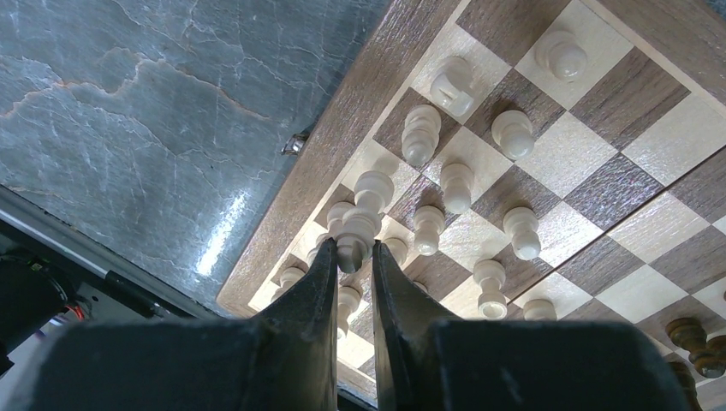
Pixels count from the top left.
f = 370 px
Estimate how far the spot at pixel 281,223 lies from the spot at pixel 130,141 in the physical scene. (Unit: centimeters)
around 12.0 centimeters
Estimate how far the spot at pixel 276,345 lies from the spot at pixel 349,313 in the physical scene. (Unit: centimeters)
around 19.0 centimeters
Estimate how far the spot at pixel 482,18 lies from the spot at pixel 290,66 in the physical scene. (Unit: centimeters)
around 9.9 centimeters
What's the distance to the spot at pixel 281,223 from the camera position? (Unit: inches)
around 8.5 inches
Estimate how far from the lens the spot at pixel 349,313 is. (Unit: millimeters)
around 226 millimeters
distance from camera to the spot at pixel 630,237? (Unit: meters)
around 0.176 meters
